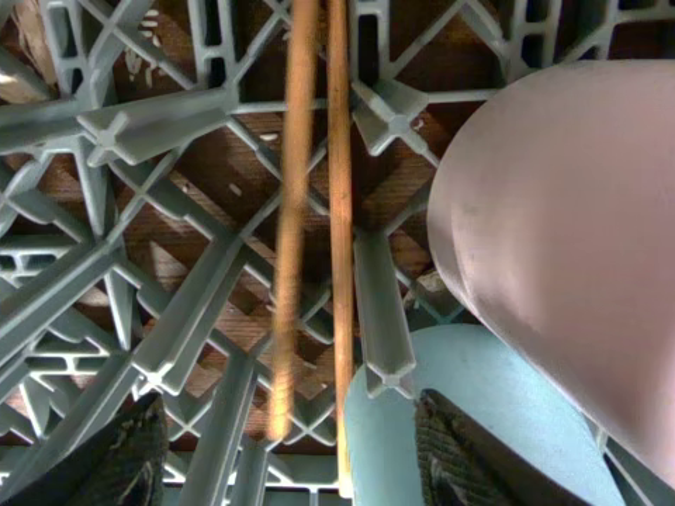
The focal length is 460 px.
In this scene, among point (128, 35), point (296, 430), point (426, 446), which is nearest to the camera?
point (426, 446)

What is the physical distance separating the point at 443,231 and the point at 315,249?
0.259 feet

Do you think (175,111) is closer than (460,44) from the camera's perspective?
Yes

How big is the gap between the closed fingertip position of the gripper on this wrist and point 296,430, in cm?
13.0

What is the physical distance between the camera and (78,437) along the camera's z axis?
0.522ft

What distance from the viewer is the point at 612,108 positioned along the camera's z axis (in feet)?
0.243

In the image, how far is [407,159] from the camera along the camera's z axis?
0.548ft

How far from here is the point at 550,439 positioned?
4.57 inches

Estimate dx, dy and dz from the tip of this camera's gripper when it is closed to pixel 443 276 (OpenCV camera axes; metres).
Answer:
(0.038, -0.028, 0.030)

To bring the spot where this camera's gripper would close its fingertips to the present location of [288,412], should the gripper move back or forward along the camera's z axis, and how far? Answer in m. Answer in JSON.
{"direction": "forward", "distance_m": 0.062}

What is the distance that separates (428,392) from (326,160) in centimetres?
9.4

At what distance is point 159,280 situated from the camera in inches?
7.35

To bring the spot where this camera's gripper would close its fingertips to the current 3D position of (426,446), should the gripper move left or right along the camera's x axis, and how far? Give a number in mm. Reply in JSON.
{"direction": "right", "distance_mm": 27}

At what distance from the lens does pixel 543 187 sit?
0.076 m

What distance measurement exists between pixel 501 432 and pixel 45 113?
0.160 m

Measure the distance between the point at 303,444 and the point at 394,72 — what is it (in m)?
0.174

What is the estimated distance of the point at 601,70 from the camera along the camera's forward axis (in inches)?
3.41

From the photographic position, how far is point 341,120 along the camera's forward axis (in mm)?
144

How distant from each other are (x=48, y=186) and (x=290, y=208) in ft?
0.361

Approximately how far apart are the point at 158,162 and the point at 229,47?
0.049m

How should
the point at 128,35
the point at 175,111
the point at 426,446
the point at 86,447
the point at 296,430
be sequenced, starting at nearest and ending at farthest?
1. the point at 86,447
2. the point at 426,446
3. the point at 175,111
4. the point at 128,35
5. the point at 296,430

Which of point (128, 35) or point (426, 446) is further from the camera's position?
point (128, 35)

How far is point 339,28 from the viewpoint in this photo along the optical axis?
13.6 centimetres

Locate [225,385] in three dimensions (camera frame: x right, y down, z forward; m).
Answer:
(-0.043, 0.051, 0.173)

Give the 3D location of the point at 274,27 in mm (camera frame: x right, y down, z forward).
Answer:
(-20, -71, 141)

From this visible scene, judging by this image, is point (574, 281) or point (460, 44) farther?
point (460, 44)

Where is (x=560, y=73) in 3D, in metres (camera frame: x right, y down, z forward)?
(0.044, -0.036, 0.094)
